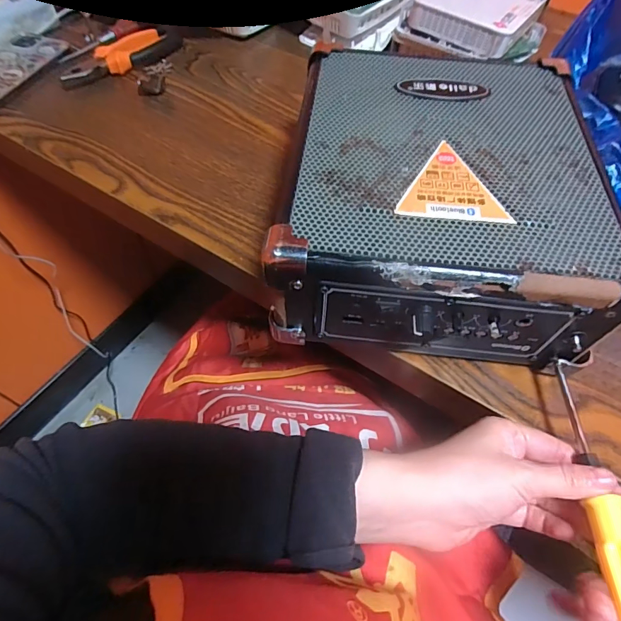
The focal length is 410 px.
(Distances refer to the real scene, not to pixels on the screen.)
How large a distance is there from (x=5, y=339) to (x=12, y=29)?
0.618 meters

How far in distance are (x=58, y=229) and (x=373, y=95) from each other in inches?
25.68

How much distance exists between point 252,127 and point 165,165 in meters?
0.103

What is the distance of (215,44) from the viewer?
514 millimetres

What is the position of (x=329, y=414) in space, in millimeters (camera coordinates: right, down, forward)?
(16, 88, 345)

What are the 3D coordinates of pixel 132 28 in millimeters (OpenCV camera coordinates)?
(-218, -346, 499)

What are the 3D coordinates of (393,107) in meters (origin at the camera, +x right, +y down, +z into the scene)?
(0.062, -0.151, 0.303)

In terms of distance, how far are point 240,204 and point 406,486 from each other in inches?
10.76

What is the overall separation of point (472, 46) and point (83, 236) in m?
0.716

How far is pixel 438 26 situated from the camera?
456 mm

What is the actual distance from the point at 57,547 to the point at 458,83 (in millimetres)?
385

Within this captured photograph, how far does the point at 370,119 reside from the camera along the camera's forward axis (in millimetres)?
294

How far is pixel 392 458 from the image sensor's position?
223mm

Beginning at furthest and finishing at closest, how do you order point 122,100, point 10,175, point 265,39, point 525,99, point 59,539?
point 10,175 > point 265,39 > point 122,100 > point 525,99 > point 59,539

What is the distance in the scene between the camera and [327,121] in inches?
11.35

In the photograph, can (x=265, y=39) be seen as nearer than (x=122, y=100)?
No

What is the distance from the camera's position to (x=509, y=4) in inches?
18.58

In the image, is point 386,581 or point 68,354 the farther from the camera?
point 68,354

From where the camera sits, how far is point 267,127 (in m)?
0.433

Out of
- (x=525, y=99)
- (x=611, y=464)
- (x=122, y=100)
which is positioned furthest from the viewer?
(x=122, y=100)

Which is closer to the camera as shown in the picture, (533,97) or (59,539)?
(59,539)

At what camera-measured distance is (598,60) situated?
1.495 ft

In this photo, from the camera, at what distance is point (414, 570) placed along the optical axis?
9.07 inches
